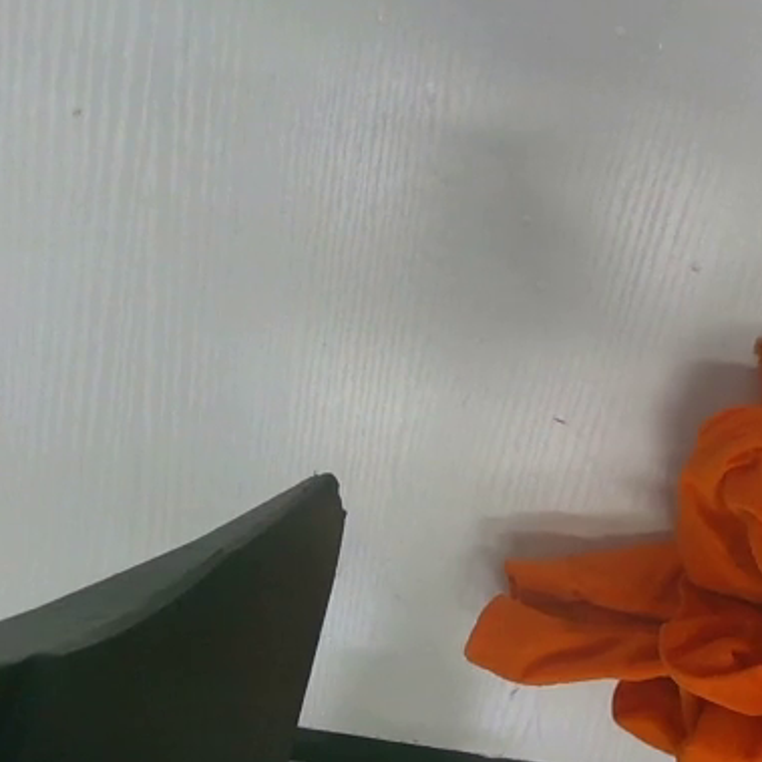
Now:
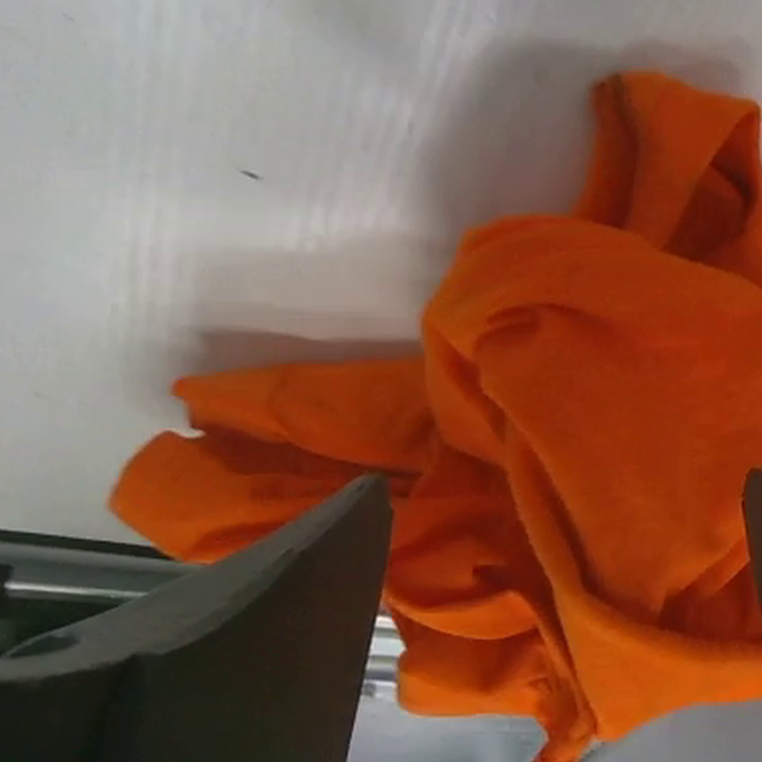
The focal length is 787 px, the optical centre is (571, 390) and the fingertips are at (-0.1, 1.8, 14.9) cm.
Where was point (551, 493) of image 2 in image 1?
out of view
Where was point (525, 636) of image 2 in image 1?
out of view
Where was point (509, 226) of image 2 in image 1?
[726, 414]
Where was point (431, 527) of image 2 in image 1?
[692, 634]
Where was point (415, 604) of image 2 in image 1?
[694, 678]
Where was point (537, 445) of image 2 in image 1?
out of view
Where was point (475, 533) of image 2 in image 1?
[726, 635]
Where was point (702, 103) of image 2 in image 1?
out of view
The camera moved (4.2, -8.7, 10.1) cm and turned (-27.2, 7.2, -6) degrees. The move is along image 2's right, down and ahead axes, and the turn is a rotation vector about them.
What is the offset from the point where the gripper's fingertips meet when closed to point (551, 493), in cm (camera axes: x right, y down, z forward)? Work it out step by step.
Same point in image 1: out of view, so can't triangulate
Estimated depth ≈ 17.3 cm
Right of the camera = (x - centre x) * depth / focal length = (551 - 571) * 17.3 / 787 = -0.4 cm
Down from the camera = (y - centre y) * depth / focal length = (493 - 390) * 17.3 / 787 = 2.3 cm
Offset = (right, down, depth) - fingertips = (-0.4, 2.3, 17.3) - (-0.1, 1.8, 14.9) = (-0.3, 0.5, 2.4) cm
Between the fingers? no
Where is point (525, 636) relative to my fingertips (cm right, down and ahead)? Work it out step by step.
Same point in image 1: out of view, so can't triangulate
Estimated depth ≈ 21.1 cm
Right of the camera = (x - centre x) * depth / focal length = (525 - 571) * 21.1 / 787 = -1.2 cm
Down from the camera = (y - centre y) * depth / focal length = (636 - 390) * 21.1 / 787 = 6.6 cm
Offset = (right, down, depth) - fingertips = (-1.2, 6.6, 21.1) - (-0.1, 1.8, 14.9) = (-1.1, 4.8, 6.2) cm
Between the fingers? no
